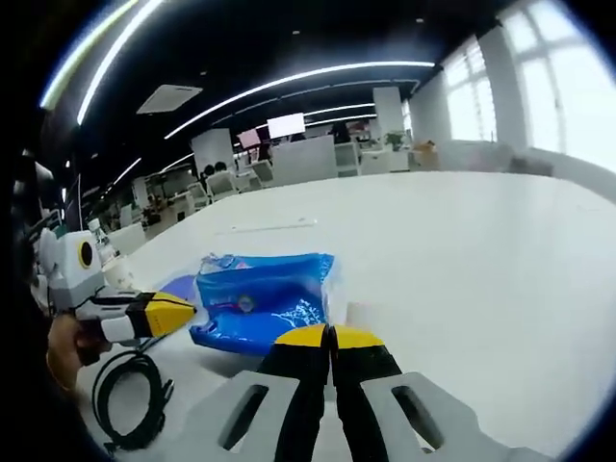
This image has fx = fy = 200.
Does the surface at (179, 101) fall at a range of less than 60 inches from the camera? Answer in JSON.
Answer: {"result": false}
What's the range from the camera to the surface at (187, 222)? Report lengths in inches. Answer in JSON.
Answer: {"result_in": 29.3}
So how far away from us is the surface at (487, 289) in this picture? Report lengths in inches. Answer in JSON.
Answer: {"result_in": 6.8}
I want to know how far the surface at (436, 152) is from the camera. Report lengths in inches. Answer in JSON.
Answer: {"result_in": 102.4}
From where the camera sits, does the surface at (402, 149) lie nearer than the surface at (437, 279)? Answer in JSON.
Answer: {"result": false}
What's the depth of the surface at (303, 356) in this frame? Report lengths in inches. Answer in JSON.
Answer: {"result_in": 2.9}
distance from the surface at (487, 289) to the surface at (437, 279)? Report lengths in inches. Answer in JSON.
Answer: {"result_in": 2.6}
Not the pixel distance, the real one: how far is the surface at (303, 356) from the surface at (187, 222)? Report lengths in inches. Answer in JSON.
Answer: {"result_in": 35.9}
